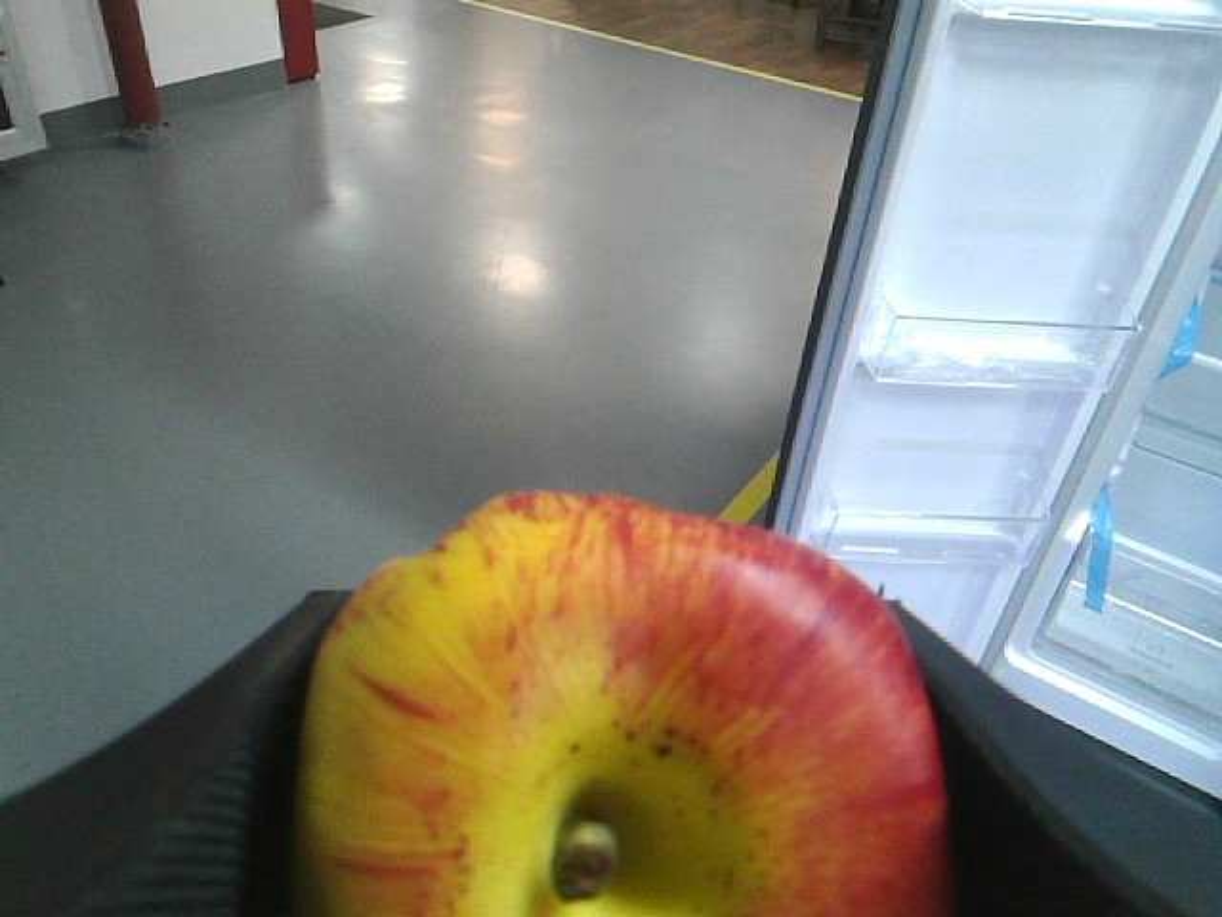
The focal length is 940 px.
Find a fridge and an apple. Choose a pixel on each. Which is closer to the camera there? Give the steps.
Fridge: at (1003, 447), depth ≈ 115.9 cm
Apple: at (604, 705), depth ≈ 8.6 cm
Depths: 8.6 < 115.9
Closer to the camera: apple
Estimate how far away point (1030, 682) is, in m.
1.473
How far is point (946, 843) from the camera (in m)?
0.086
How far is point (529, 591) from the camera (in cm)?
8.8
